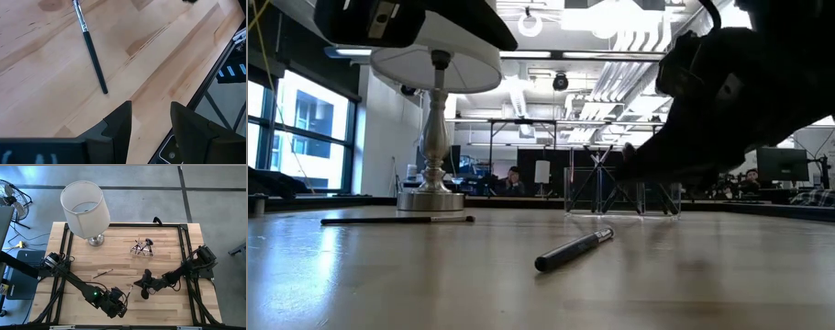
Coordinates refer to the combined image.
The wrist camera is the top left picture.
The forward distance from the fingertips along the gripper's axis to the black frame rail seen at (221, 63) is 22.9 cm.
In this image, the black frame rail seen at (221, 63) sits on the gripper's right.
